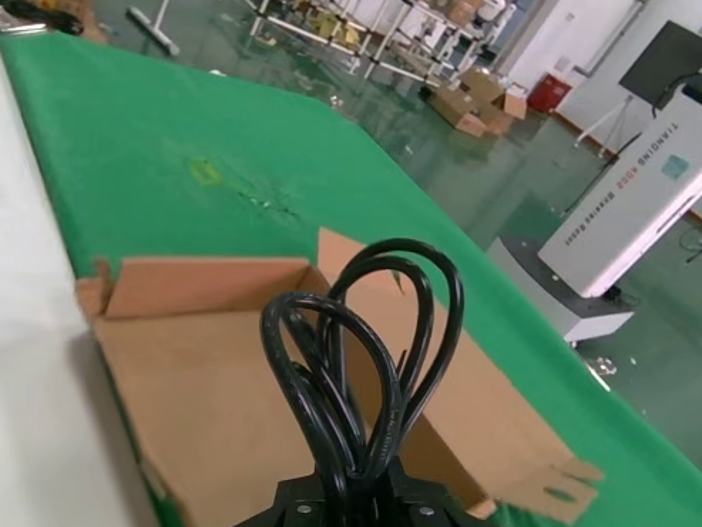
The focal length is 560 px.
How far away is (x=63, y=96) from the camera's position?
59.3 centimetres

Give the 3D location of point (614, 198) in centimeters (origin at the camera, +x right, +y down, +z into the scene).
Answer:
(104.5, -25.7, 227.2)

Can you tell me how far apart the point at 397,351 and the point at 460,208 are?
2988mm

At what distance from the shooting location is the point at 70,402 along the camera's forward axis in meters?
0.334

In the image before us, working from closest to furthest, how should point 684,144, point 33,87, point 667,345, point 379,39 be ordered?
point 33,87 → point 684,144 → point 667,345 → point 379,39

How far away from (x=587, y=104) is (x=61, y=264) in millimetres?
7128

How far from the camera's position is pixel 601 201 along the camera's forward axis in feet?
7.562

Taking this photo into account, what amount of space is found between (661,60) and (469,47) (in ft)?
7.389

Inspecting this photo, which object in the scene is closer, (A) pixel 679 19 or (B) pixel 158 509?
(B) pixel 158 509

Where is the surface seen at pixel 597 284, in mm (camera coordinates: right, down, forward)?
(1027, 87, 2382)

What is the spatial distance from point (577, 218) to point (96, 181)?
7.253 ft

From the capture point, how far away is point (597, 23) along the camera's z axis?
245.41 inches

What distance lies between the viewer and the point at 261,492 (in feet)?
1.139

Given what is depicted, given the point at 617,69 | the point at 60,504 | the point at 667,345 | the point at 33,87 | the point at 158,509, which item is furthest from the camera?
the point at 617,69

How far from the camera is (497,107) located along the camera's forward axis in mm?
5125

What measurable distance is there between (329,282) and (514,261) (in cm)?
202.9

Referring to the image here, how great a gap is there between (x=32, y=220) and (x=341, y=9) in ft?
15.076

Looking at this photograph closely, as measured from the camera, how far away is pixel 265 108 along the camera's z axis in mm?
858

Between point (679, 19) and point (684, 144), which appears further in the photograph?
point (679, 19)

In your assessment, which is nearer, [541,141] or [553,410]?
[553,410]

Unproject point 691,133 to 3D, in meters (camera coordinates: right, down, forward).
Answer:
(1.245, -0.477, 2.103)

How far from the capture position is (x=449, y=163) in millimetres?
3983

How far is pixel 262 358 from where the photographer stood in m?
0.440
